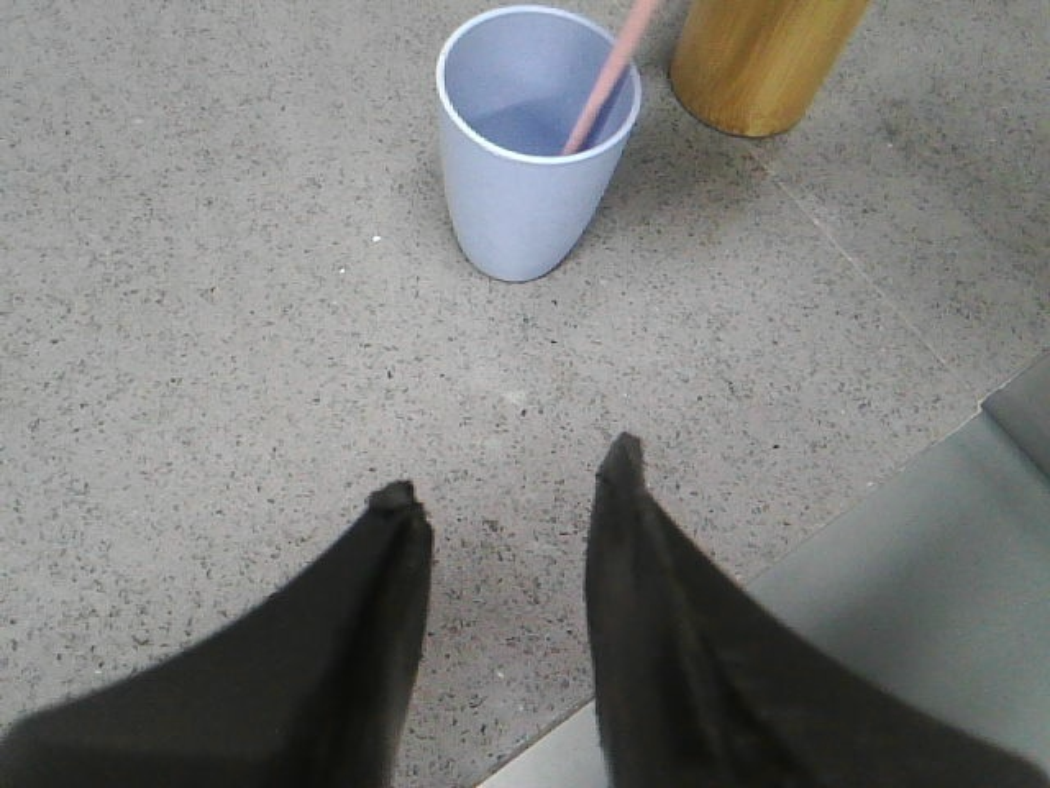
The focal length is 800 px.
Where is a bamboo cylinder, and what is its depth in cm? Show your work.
Location: (752, 61)
Endpoints: (671, 68), (830, 68)
Size in the image = 830 − 671 = 159 px
Physical size ≈ 8.2 cm
Distance = focal length × physical size ÷ size in the image = 800 × 8.2 ÷ 159 = 41.3 cm
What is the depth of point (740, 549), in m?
0.343
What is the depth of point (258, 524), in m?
0.326
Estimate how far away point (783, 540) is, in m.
0.347
